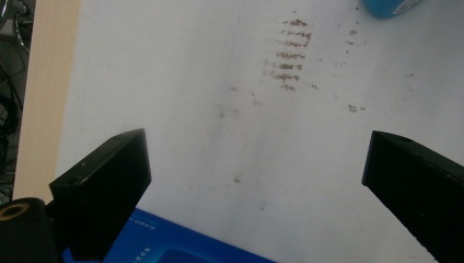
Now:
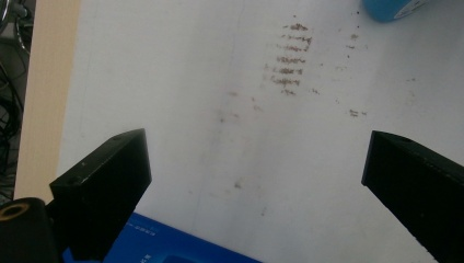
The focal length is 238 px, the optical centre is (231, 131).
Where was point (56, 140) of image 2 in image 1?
[56, 136]
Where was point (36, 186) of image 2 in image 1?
[35, 185]
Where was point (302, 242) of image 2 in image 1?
[301, 237]
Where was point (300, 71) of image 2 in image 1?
[299, 67]
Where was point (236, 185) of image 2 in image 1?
[236, 180]
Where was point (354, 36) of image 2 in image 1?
[353, 32]
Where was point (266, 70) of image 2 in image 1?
[266, 65]
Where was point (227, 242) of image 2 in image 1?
[226, 237]
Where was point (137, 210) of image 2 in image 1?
[136, 205]
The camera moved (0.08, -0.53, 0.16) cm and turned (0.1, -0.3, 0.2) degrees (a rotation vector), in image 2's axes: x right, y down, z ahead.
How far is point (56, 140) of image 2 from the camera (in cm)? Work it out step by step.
Match in image 1: (56, 136)
Lens distortion: small
With the camera's turn undone = (56, 136) rotated by (-0.1, 0.3, -0.2) degrees = (58, 137)
Parallax in y = 137 − 140 = -3 px, too small to triangulate
Estimated depth ≈ 33.7 cm
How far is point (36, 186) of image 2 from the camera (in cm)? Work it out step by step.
Match in image 1: (35, 185)
Lens distortion: small
With the camera's turn undone = (35, 185) rotated by (-0.1, 0.3, -0.2) degrees = (37, 186)
Parallax in x = 37 − 36 = 1 px, too small to triangulate
Estimated depth ≈ 35.3 cm
